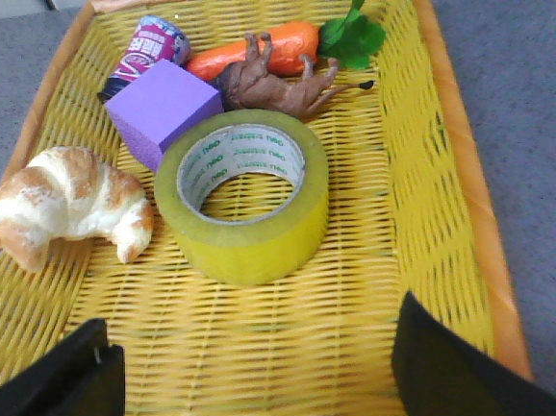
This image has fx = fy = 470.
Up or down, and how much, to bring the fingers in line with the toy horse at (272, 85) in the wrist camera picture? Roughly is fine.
up 4 cm
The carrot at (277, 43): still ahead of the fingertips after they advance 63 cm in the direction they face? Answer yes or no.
no
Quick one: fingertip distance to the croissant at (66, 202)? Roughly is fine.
approximately 22 cm
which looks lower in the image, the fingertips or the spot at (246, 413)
the spot at (246, 413)
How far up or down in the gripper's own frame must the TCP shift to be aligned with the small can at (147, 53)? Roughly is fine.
up 6 cm
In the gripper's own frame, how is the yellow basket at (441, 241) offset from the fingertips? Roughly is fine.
right 10 cm, then down 3 cm, then forward 14 cm
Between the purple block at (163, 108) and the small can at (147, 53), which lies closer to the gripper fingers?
the purple block
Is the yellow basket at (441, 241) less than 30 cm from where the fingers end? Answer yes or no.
yes
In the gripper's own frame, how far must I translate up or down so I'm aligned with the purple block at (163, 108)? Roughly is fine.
up 3 cm
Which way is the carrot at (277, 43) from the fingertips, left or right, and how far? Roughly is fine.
right 2 cm
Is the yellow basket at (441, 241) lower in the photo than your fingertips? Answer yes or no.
no
